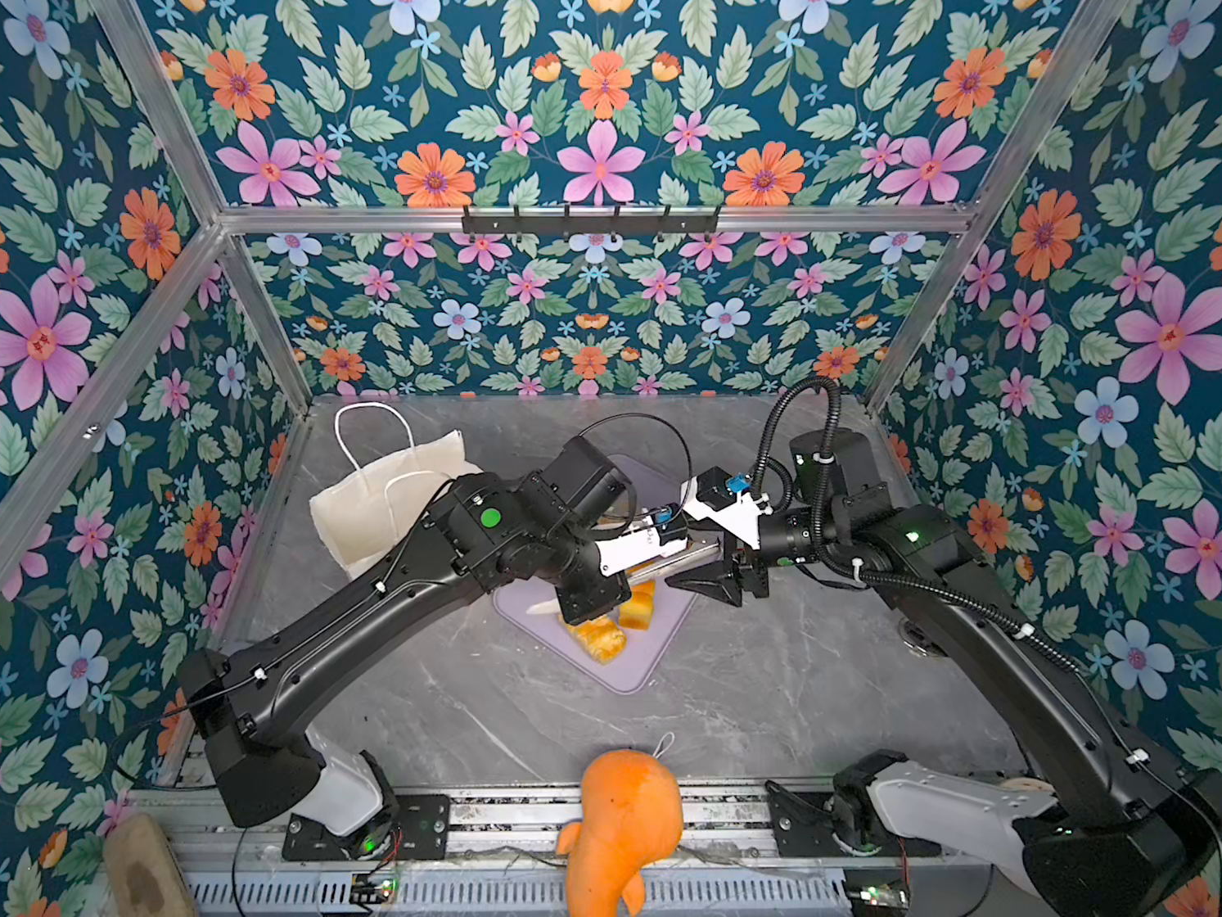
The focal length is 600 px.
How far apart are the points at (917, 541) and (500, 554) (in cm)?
34.2
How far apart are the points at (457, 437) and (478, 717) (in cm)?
39.8
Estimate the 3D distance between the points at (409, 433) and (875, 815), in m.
0.686
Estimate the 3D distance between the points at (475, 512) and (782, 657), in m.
0.653
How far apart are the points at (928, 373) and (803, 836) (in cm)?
81.4
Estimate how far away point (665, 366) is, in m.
1.209
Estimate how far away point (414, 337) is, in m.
1.154
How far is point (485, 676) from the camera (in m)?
0.887
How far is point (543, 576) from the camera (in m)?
0.540
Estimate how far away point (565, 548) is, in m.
0.533
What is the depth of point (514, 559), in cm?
45.5
